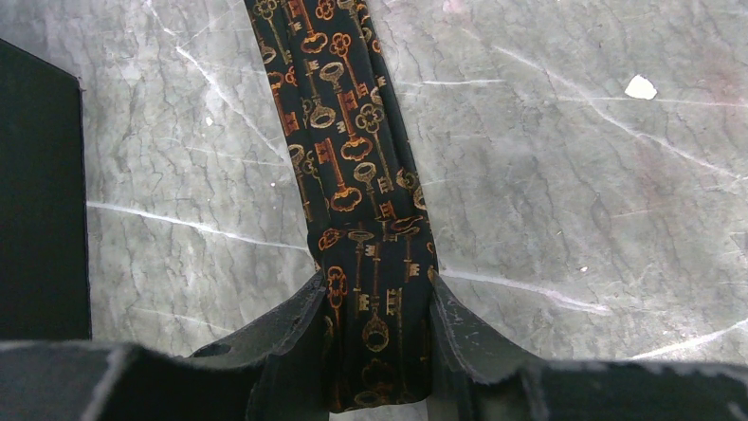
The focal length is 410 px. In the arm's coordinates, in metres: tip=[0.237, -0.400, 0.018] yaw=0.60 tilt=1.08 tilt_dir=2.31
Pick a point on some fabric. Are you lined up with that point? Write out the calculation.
Fabric: pixel (370, 237)
Spot straight below the gripper: (384, 278)
Error right in the image ≈ 0.000 m
Error up in the image ≈ 0.012 m
Image right, in the arm's axes = (cos(yaw), sin(yaw)) = (cos(0.60), sin(0.60)) = (0.825, 0.565)
Image up, in the arm's axes = (-sin(yaw), cos(yaw)) = (-0.565, 0.825)
Move = error right × image right + error up × image up = 0.000 × (0.825, 0.565) + 0.012 × (-0.565, 0.825) = (-0.007, 0.010) m
Target = tip + move = (0.237, -0.400) + (-0.007, 0.010) = (0.230, -0.390) m
Distance to move = √((-0.007)² + 0.010²) = 0.012 m
Lined up (within 0.02 m)? 0.012 < 0.02, so yes
